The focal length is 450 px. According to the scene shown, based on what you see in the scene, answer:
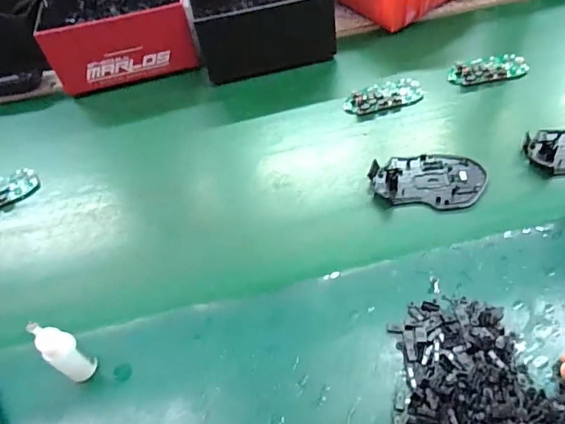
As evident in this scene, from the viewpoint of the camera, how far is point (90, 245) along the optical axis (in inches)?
18.34

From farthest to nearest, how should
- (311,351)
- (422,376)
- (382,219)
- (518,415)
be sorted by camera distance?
1. (382,219)
2. (311,351)
3. (422,376)
4. (518,415)

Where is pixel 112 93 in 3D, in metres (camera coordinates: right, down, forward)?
(-0.239, -0.169, 0.646)

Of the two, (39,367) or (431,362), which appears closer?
(431,362)

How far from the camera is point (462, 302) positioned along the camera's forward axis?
359 mm

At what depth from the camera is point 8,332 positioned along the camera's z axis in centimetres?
41.6

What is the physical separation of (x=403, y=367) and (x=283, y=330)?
10.0 cm

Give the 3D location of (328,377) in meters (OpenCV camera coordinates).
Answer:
(0.036, 0.127, 0.347)

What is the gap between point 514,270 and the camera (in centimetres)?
37.3

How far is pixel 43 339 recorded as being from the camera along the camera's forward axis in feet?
1.07

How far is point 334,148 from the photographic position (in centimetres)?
50.9

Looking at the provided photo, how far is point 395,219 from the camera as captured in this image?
0.44 meters

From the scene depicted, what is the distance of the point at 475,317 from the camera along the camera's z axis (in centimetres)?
34.7

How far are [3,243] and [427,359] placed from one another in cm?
43.1

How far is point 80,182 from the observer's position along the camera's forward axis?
53.5 cm

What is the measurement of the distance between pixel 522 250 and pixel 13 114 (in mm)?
637

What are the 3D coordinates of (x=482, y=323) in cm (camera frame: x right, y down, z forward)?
(15.6, 8.7, 34.3)

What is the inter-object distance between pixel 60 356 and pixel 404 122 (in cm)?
41.8

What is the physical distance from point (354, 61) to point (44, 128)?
0.43 metres

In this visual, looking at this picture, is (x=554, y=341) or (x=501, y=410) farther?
(x=554, y=341)

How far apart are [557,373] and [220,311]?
26.2 centimetres

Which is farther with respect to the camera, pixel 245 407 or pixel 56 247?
pixel 56 247

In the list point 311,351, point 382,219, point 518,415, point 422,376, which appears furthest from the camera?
point 382,219
